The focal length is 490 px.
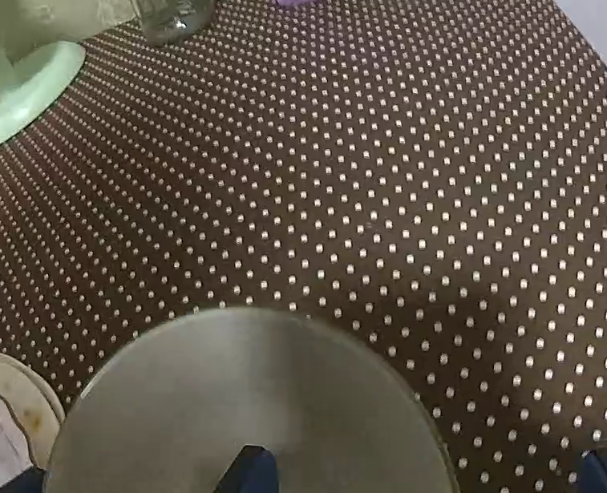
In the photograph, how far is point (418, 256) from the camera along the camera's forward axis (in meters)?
0.262

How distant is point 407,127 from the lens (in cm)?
32.3

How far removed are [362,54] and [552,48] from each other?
6.18 inches

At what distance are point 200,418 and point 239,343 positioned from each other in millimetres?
28

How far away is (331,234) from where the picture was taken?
0.286 m

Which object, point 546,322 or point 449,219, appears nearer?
point 546,322

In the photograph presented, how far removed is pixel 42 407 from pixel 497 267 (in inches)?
9.84

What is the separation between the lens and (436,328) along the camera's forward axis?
237mm

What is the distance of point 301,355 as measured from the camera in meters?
0.135

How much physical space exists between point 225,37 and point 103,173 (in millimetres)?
180

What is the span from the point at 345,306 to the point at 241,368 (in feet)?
0.395

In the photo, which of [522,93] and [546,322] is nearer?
[546,322]

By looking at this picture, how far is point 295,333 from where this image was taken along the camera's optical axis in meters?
0.135

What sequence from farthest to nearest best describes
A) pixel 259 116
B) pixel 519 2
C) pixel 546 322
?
pixel 519 2 → pixel 259 116 → pixel 546 322

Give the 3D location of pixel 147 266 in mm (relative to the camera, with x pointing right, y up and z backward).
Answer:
(-101, -10, -306)

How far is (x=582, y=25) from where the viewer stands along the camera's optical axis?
598 millimetres

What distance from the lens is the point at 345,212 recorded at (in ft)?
0.957

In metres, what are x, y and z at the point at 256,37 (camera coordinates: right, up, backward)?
(-0.054, 0.199, -0.444)

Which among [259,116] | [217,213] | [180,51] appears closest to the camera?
[217,213]

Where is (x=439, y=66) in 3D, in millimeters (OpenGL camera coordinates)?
(98, 143, -358)

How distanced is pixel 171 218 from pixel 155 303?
63 mm

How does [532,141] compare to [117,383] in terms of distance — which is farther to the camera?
[532,141]

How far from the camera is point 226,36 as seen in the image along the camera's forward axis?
455 millimetres
